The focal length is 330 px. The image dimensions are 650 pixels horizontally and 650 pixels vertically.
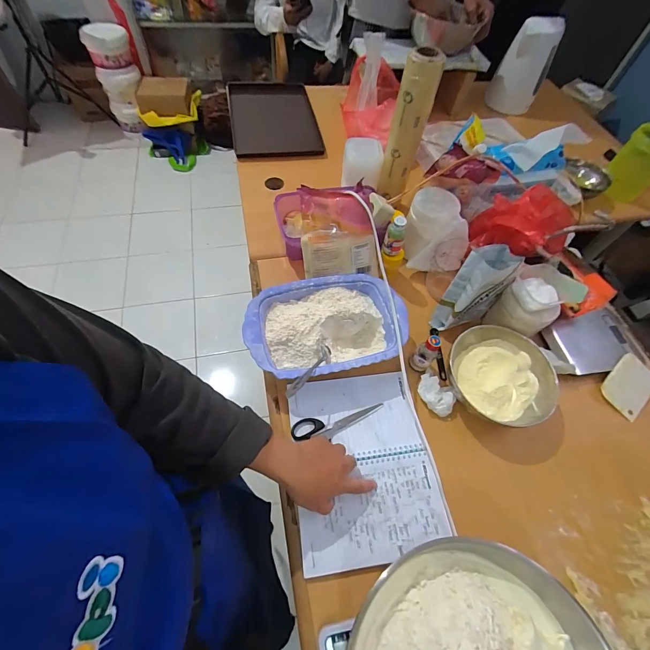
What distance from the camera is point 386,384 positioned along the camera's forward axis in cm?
57.2

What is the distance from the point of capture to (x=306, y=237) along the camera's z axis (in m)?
0.595

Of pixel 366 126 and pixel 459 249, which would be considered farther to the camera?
pixel 366 126

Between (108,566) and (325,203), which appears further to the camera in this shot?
(325,203)

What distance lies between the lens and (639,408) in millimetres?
578

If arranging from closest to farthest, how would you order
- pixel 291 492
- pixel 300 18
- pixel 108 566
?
pixel 108 566
pixel 291 492
pixel 300 18

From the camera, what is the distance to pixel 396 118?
637mm

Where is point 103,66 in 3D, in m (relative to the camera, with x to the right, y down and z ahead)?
(-1.137, -1.327, 1.679)

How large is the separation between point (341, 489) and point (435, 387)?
22.8cm

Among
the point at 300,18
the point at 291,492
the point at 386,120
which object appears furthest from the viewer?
the point at 300,18

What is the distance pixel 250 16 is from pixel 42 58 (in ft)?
3.756

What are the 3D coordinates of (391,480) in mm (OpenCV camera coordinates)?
(99, 233, 492)

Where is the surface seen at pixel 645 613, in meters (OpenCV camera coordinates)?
(0.427, 0.385, 0.437)

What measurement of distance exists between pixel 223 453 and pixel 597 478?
0.582 meters

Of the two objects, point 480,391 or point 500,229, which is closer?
point 480,391

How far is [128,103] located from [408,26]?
1559 mm

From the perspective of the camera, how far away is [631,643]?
0.420 metres

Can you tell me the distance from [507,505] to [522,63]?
1255 millimetres

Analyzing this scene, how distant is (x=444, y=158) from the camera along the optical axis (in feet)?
2.179

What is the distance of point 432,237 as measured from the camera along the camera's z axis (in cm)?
64.6

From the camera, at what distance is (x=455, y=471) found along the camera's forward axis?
20.38 inches

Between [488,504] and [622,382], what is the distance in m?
0.349

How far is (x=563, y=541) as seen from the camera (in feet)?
1.560
